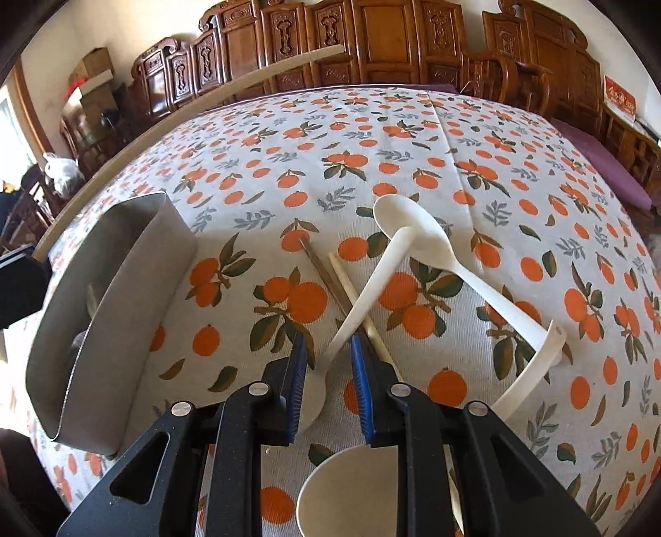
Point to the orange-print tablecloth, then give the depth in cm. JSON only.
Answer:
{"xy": [413, 136], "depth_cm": 26.0}

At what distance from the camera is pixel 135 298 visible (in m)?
0.131

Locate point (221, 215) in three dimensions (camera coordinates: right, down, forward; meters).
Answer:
(-0.100, -0.059, 0.216)

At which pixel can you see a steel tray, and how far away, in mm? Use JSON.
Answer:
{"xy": [124, 264], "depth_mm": 120}

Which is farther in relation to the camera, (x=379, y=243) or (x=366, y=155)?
(x=366, y=155)

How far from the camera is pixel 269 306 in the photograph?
15.2 cm

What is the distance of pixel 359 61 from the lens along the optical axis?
2.635ft

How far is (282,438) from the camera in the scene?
6.3 centimetres

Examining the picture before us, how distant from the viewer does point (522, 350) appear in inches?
4.29

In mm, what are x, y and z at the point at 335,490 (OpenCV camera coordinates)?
(3, 85, 76)

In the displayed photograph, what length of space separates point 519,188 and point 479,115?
0.227 metres

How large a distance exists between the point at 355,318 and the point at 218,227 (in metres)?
0.149

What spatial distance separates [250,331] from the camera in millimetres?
143

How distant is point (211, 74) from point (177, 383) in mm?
1538

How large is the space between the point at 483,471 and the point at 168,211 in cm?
21.6

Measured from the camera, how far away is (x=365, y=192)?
20.3cm

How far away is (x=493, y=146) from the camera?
238 mm

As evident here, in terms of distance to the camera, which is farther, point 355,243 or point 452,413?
point 355,243

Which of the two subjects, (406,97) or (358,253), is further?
(406,97)
